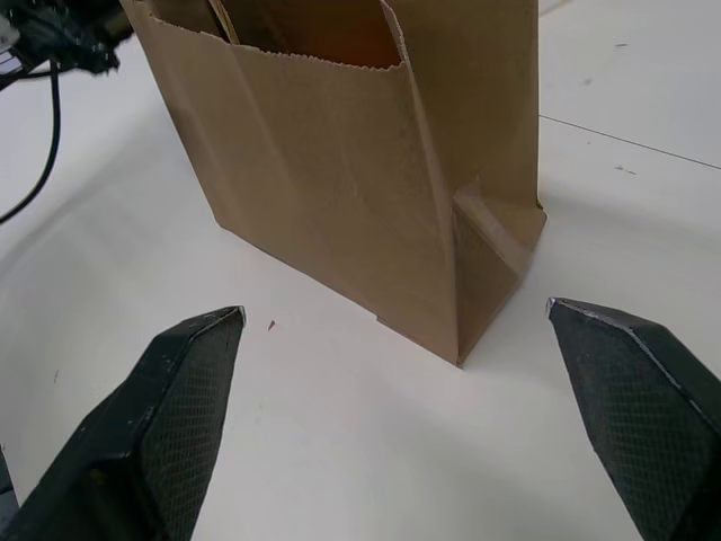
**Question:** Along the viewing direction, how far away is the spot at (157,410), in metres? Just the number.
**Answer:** 0.061

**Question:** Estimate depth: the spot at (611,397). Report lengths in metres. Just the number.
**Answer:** 0.078

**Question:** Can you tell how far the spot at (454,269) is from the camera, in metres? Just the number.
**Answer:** 0.169

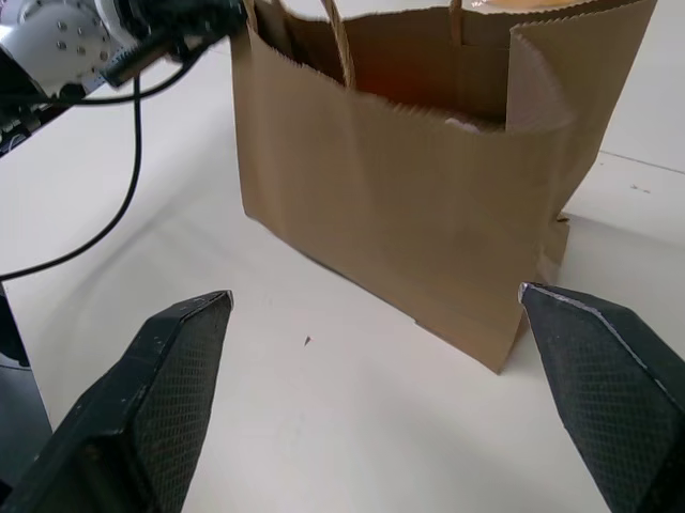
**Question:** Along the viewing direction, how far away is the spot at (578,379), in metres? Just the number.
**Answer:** 0.079

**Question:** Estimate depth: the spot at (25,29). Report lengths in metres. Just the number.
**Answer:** 0.264

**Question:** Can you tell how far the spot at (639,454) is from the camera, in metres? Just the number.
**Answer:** 0.063

